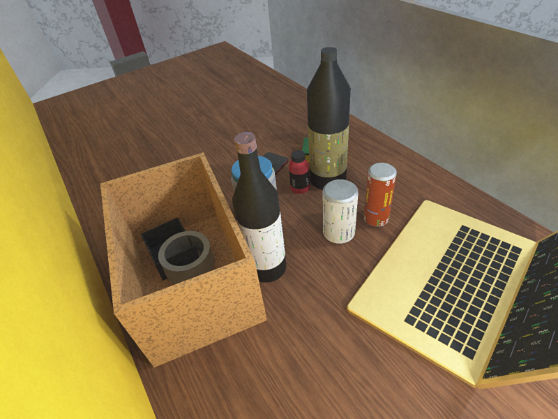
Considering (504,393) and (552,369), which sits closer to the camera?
(552,369)

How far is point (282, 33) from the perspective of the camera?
1665 mm

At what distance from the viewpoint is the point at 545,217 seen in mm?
1009

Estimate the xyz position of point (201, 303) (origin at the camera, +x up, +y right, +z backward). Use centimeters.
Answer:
(-13.9, -11.6, -56.4)

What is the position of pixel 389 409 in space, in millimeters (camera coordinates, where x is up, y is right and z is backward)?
(-289, 160, -548)

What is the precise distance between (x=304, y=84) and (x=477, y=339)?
53.26 inches

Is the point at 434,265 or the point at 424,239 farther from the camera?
the point at 424,239

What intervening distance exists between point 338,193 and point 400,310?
230 millimetres

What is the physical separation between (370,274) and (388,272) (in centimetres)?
3.2

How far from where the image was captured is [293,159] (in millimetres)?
839

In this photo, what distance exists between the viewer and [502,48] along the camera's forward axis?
90.9 cm

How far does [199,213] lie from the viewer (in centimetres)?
83.6

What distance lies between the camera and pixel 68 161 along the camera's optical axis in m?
1.074

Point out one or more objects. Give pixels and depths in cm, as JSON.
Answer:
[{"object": "laptop", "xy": [467, 298], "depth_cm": 64.9}, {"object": "can", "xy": [340, 211], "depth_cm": 70.6}, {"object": "bottle", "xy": [299, 172], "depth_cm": 85.0}]

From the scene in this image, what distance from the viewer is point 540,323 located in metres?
0.525

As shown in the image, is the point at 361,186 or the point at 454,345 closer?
the point at 454,345

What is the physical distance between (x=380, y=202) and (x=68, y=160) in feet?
2.863

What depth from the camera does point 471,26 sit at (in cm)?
94.9
